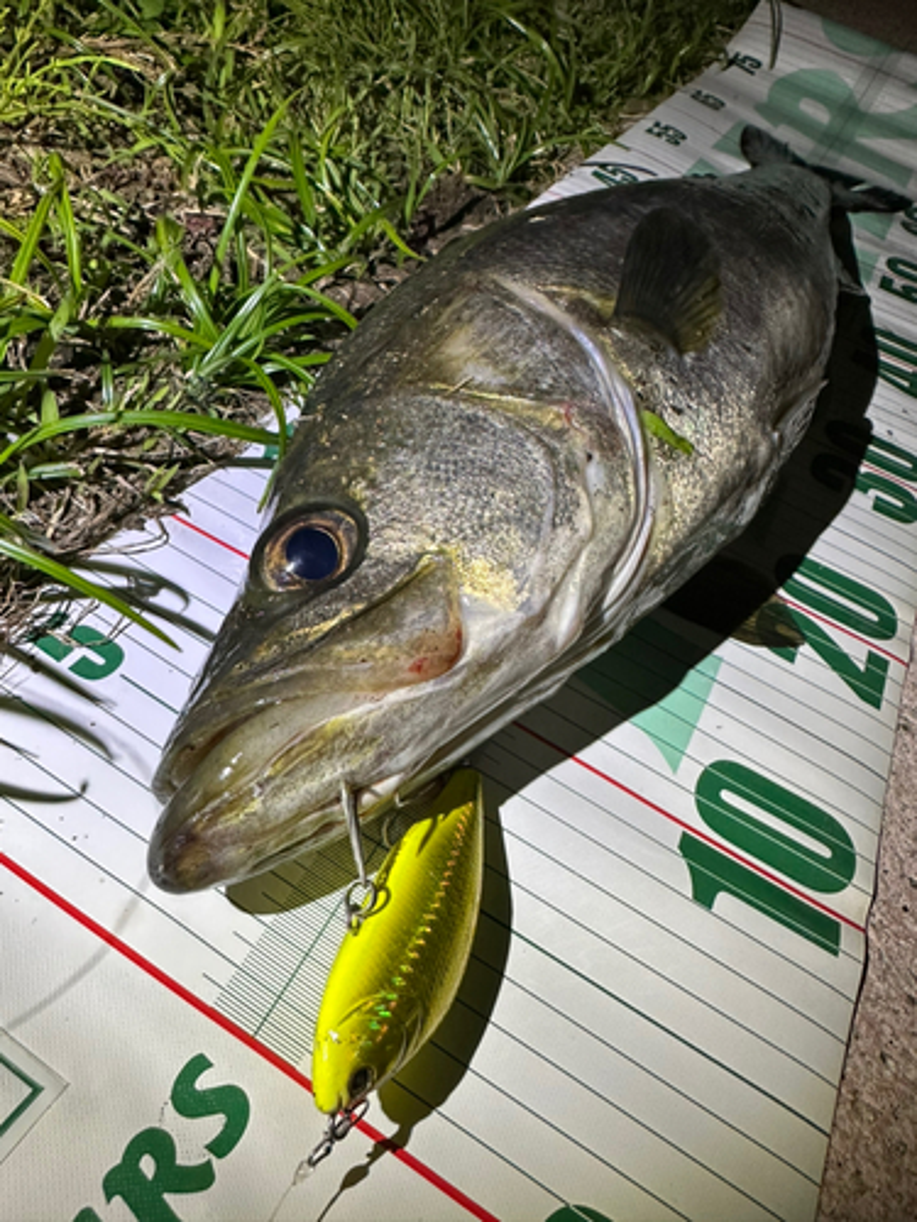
Query: If I'm looking through this camera, how far away is the fish @ (502, 494)? Tell me briefly.
Result: The fish @ (502, 494) is at a depth of 307 millimeters.
Query: 200 millimeters: is pixel (580, 788) farther than that from the camera? Answer yes or no.
Result: Yes
Query: Verify: pixel (311, 714) has smaller depth from the camera than pixel (673, 450). Answer yes or no.
Result: Yes
Query: 410 millimeters — is pixel (438, 905) closer than that to the camera? Answer yes or no.
Result: Yes
Query: I'd like to know the distance between pixel (673, 450) and the fish @ (502, 494). Tell me briefly.
Result: The Euclidean distance from pixel (673, 450) to the fish @ (502, 494) measures 80 millimeters.
